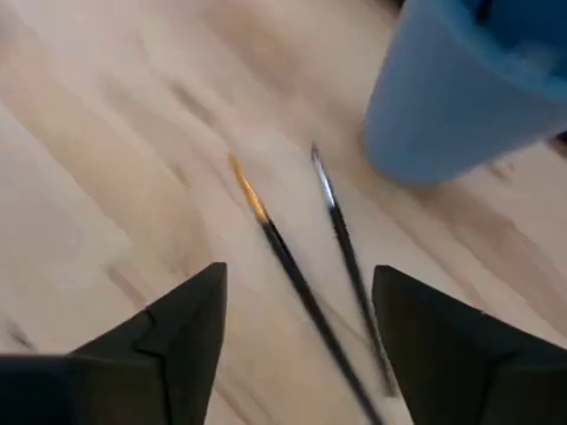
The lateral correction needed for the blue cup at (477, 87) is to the right.
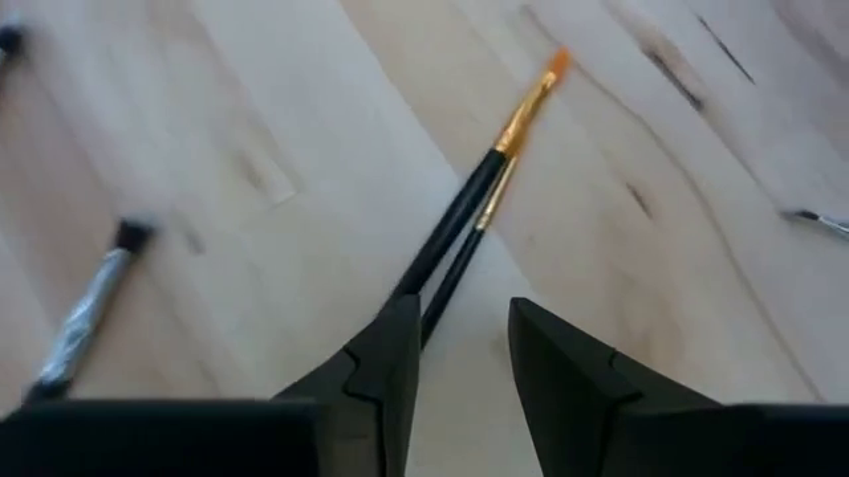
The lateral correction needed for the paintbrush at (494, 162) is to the right.
